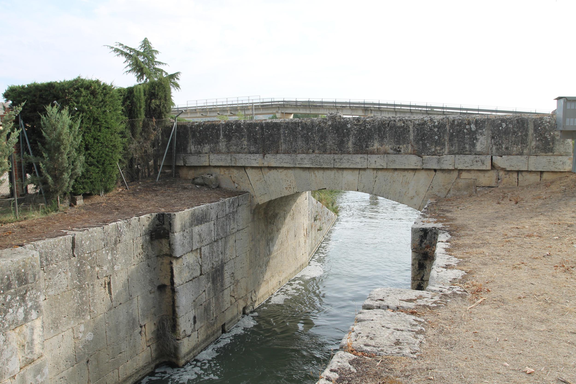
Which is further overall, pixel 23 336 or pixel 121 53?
pixel 121 53

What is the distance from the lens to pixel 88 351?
5.52 m

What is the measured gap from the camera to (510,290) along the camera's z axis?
11.1ft

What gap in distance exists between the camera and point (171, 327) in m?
6.93

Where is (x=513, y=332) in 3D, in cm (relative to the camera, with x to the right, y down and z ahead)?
(150, 94, 274)

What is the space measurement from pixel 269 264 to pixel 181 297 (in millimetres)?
3717

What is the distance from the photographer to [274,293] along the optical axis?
1066 centimetres

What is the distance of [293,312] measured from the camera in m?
9.55

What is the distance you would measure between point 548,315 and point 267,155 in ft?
22.1

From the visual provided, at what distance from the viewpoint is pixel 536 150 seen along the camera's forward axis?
7.19 m

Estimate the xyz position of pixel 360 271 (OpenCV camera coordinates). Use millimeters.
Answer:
(2138, 2331, 12094)

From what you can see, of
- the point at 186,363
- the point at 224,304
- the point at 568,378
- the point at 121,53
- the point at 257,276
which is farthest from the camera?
the point at 121,53

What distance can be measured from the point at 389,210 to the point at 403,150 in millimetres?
14258

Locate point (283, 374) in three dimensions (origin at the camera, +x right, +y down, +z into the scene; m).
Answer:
(-0.07, 3.11, 7.00)

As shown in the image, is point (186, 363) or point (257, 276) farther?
point (257, 276)

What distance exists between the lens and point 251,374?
274 inches

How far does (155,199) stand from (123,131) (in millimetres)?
2161

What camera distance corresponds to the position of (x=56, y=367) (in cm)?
507

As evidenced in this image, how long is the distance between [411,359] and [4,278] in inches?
162

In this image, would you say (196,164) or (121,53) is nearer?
(196,164)

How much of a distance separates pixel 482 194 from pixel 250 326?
528 cm

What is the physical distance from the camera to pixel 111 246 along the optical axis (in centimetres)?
593

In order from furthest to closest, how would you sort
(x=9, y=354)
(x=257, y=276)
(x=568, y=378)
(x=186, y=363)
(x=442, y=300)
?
(x=257, y=276) → (x=186, y=363) → (x=9, y=354) → (x=442, y=300) → (x=568, y=378)
